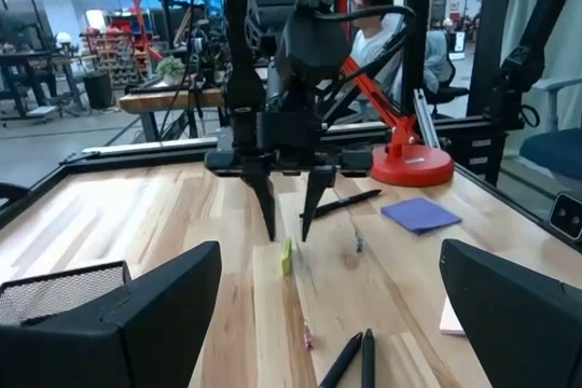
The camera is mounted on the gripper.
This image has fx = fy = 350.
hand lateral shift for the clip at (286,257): left by 3.2 centimetres
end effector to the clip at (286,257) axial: 24.9 centimetres
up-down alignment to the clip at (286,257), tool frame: down by 14.2 centimetres
